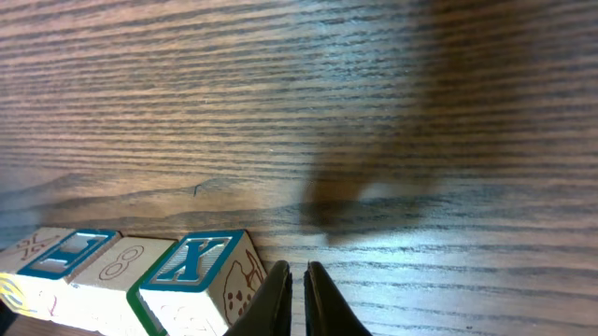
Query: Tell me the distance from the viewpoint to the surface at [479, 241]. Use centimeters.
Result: 8.7 cm
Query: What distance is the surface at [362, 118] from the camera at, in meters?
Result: 0.081 m
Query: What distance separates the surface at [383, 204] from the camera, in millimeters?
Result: 91 mm
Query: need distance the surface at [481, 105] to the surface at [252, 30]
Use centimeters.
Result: 5.9 cm
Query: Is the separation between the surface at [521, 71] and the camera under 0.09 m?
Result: yes
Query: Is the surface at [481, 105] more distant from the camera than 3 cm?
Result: yes
